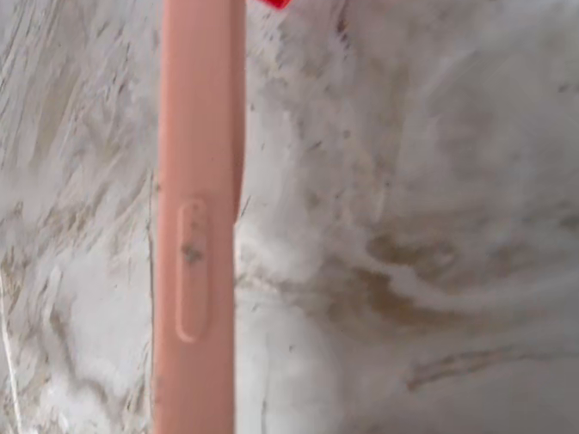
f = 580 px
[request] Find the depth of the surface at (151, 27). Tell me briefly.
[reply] Roughly 9.6 in.
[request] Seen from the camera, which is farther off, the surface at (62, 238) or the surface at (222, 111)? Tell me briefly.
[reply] Farther: the surface at (62, 238)
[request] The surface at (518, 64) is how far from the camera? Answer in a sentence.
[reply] The depth is 5.4 in.
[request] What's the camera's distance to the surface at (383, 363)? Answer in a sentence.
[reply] It's 5.6 in away.
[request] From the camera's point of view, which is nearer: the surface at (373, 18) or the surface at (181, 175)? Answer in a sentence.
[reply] The surface at (181, 175) is closest.
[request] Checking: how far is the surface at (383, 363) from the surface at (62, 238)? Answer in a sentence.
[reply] It comes to 7.5 in.
